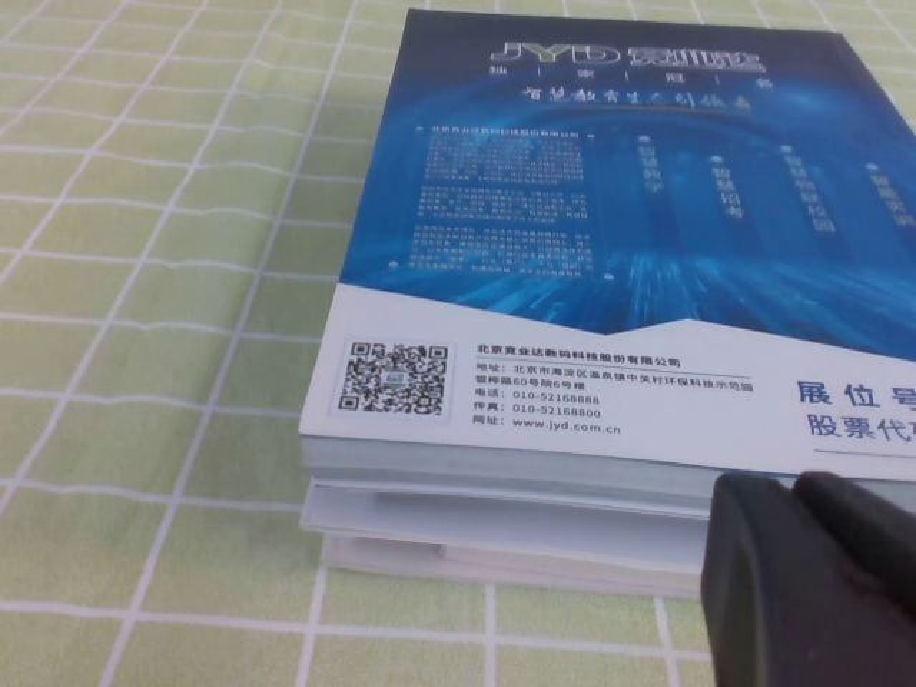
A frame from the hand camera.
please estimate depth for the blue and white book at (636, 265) 10.7 in.
